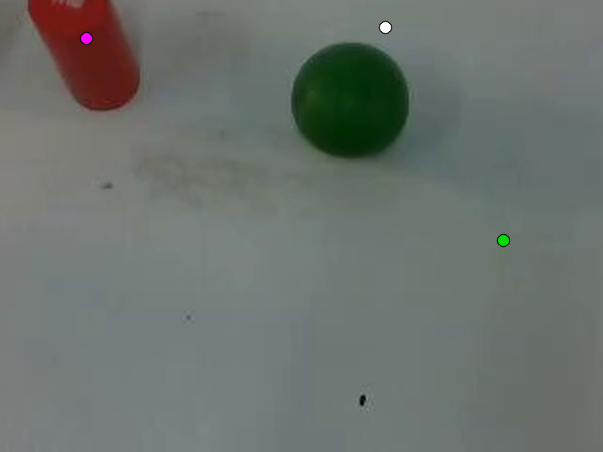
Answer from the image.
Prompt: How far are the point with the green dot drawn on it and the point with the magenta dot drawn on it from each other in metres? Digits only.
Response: 0.170

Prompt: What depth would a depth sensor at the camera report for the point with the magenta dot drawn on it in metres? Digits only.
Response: 0.414

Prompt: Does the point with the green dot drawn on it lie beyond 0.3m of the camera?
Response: Yep.

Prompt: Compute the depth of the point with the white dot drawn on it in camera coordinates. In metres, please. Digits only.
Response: 0.473

